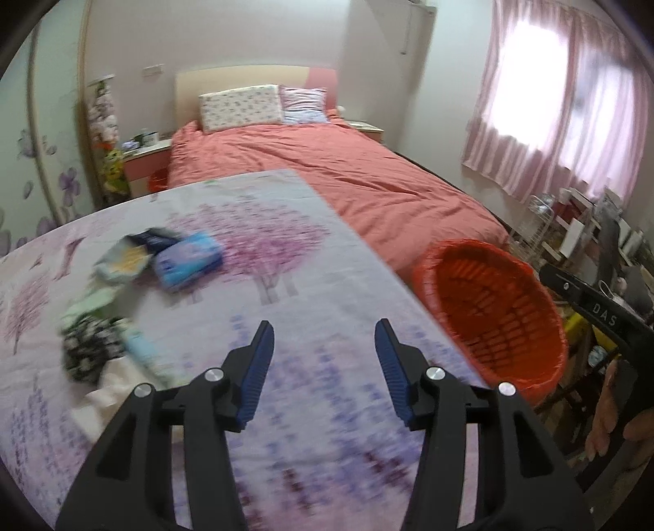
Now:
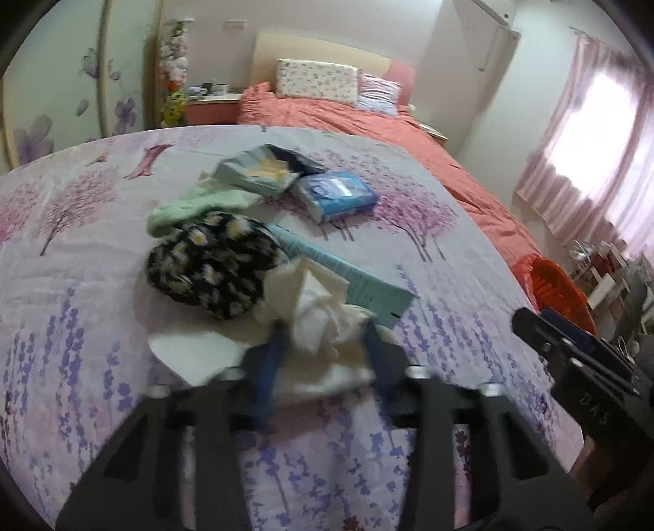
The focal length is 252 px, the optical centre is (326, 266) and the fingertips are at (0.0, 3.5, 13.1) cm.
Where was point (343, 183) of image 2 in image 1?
[188, 249]
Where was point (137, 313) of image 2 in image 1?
[69, 387]
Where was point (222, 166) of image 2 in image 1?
[96, 268]
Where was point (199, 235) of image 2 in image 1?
[69, 343]
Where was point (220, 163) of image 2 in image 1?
[95, 266]
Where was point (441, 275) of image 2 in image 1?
[283, 315]
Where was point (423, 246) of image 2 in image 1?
[270, 287]
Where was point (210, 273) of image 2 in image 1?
[86, 364]
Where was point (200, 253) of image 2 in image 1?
[76, 352]
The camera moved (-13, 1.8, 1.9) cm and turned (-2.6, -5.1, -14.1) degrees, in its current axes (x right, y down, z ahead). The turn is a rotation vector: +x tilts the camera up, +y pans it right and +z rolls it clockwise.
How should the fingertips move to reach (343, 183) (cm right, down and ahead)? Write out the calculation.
Match in image 1: (188, 249)
Lens distortion: too large to triangulate
Depth ~ 23.0 cm
Right of the camera ~ 1.7 cm
Down from the camera ~ -8.0 cm
From the fingertips = (right, down, depth) - fingertips = (1.7, -8.0, 23.0) - (0.0, 3.5, 13.1) = (1.7, -11.5, 9.9) cm
If I closed now, would that point be between the fingertips? no
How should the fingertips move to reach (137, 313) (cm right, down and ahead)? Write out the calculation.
Match in image 1: (69, 387)
Lens distortion: too large to triangulate
Depth ~ 12.1 cm
Right of the camera ~ -11.7 cm
Down from the camera ~ 2.9 cm
From the fingertips = (right, down, depth) - fingertips = (-11.7, 2.9, 12.1) - (0.0, 3.5, 13.1) = (-11.7, -0.6, -1.0) cm
If I closed now, would that point be between the fingertips? no
